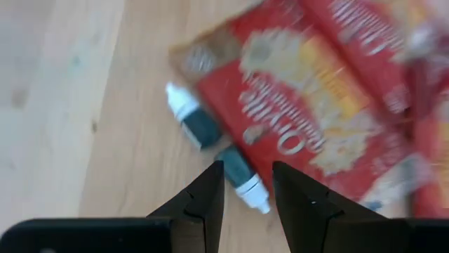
how far do I still have to push forward to be even with the small bottle at (x=198, y=124) Answer: Approx. 42 millimeters.
Which direction and how far sideways to align the fingertips with the small bottle at (x=198, y=124)? Answer: Approximately 28 millimeters left.
how much up/down does the arm need to go, in the tool frame, to face the small bottle at (x=198, y=124) straight on Answer: Around 8 millimeters up, I think.
